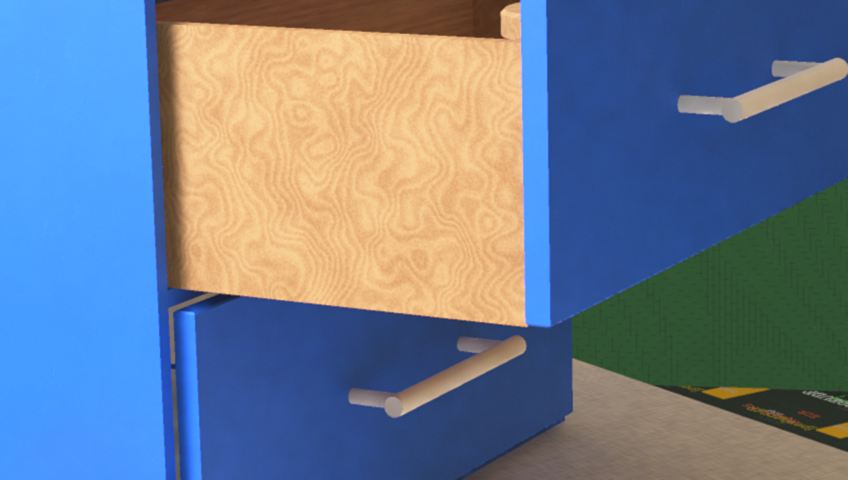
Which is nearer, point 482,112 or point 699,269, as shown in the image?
point 482,112

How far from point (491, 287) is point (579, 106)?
0.285ft

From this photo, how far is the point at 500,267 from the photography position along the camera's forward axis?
1.150 meters

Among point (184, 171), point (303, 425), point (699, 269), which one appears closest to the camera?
point (184, 171)

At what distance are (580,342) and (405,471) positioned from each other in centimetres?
320.1

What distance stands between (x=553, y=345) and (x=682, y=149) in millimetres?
340

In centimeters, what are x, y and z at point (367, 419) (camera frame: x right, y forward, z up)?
(-2.9, 138.3, -9.3)

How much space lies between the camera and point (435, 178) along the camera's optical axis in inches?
45.57

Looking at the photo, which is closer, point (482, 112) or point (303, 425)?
point (482, 112)

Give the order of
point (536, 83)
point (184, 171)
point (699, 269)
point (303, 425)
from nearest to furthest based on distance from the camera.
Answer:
point (536, 83)
point (184, 171)
point (303, 425)
point (699, 269)

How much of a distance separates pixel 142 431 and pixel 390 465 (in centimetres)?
20.2

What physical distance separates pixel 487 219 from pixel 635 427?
0.480m

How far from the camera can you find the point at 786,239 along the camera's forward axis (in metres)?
4.499

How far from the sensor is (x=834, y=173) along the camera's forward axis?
143.4cm

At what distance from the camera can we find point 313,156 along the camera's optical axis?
1.186 m

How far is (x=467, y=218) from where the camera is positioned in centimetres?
115.4

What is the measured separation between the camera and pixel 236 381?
4.163 ft

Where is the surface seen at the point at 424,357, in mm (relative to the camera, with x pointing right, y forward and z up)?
(0, 1432, -63)

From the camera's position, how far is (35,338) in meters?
1.265

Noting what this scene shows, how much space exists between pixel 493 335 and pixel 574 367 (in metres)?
0.250

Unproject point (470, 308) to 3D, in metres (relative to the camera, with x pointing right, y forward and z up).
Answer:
(0.020, 1.162, -0.030)

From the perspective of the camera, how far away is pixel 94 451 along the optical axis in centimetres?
126.1
